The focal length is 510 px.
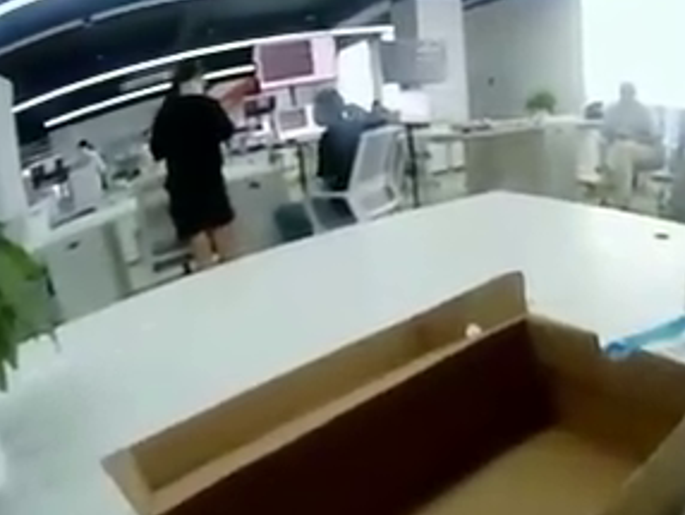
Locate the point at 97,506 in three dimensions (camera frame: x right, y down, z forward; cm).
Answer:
(-23.7, 19.8, 37.7)

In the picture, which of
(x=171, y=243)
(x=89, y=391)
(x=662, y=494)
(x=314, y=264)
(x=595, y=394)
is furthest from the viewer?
(x=171, y=243)

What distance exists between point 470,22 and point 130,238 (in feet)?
17.567

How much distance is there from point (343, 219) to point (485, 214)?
6.297 ft

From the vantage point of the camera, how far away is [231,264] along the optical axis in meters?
1.039

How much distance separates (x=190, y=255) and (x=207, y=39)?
4.264 meters

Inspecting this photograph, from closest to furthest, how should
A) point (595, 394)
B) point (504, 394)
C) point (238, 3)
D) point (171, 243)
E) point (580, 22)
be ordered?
point (595, 394), point (504, 394), point (171, 243), point (580, 22), point (238, 3)

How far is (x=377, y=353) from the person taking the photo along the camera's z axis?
46.5cm

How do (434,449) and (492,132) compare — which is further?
(492,132)

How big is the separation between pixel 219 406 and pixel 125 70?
645.2 centimetres

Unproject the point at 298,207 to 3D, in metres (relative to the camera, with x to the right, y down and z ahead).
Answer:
(-0.272, -0.300, 3.022)

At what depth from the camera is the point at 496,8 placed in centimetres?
583.8

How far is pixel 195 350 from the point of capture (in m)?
0.650

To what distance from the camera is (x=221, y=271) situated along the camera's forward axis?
100.8 cm

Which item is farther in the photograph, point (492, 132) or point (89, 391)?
point (492, 132)

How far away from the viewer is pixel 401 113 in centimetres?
386.5

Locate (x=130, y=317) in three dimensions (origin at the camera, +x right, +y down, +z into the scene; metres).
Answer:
(-0.393, 0.089, 0.864)

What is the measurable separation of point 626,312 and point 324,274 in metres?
0.488

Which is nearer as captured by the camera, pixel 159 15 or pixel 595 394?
pixel 595 394

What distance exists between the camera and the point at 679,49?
3.928m

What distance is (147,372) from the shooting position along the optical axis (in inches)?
24.49

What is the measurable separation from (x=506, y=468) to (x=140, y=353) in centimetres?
55.4

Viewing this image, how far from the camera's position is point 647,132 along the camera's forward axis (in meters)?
3.493
